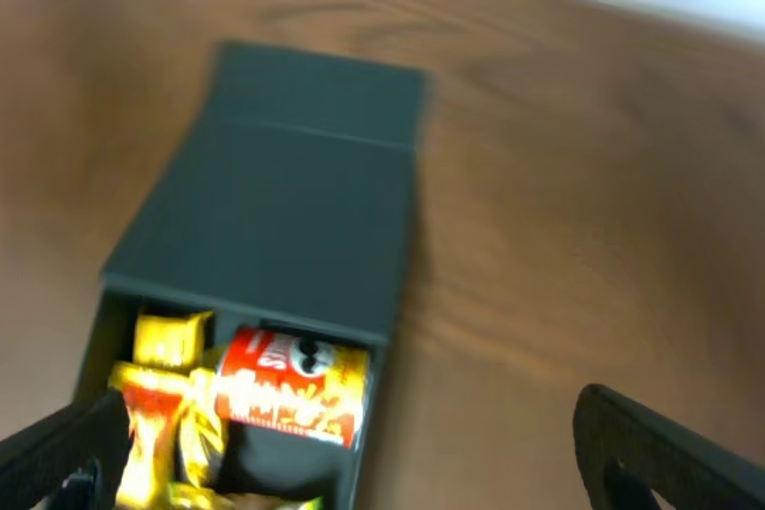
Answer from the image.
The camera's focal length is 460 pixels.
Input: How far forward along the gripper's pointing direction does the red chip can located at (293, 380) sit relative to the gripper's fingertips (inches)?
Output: 6.7 in
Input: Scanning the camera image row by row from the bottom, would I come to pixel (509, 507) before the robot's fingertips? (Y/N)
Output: Y
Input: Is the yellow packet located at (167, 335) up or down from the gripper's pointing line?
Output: Down
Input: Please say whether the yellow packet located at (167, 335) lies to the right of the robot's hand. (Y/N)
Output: N
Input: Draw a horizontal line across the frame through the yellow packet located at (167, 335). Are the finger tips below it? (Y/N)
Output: Y
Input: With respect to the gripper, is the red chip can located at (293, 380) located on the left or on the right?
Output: Left
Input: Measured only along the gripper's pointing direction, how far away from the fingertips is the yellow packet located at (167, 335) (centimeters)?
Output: 22.0 cm
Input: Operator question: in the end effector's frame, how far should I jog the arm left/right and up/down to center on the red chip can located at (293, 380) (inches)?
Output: Left: 1.4 in; down: 5.2 in
